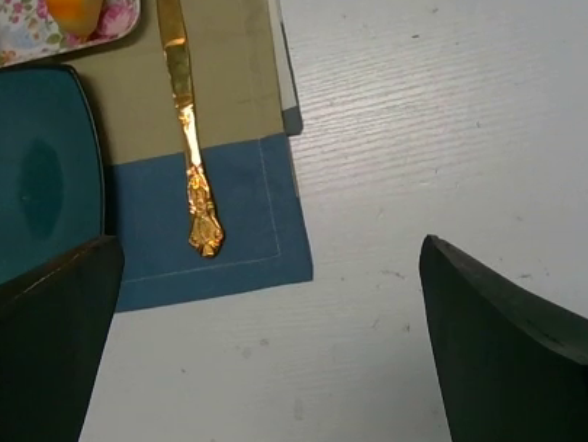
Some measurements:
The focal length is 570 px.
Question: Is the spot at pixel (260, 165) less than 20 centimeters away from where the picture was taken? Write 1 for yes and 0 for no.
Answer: 0

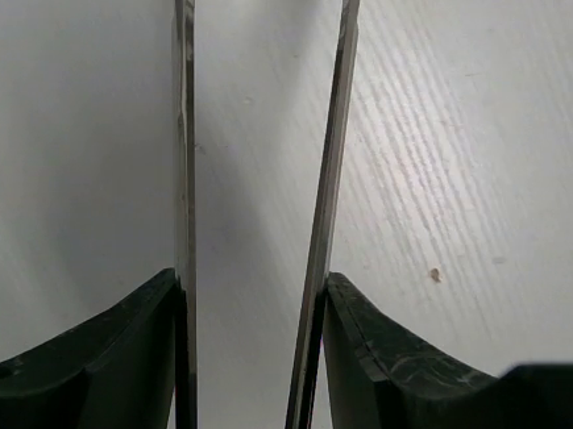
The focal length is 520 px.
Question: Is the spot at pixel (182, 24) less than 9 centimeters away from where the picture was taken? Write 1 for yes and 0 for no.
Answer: 0

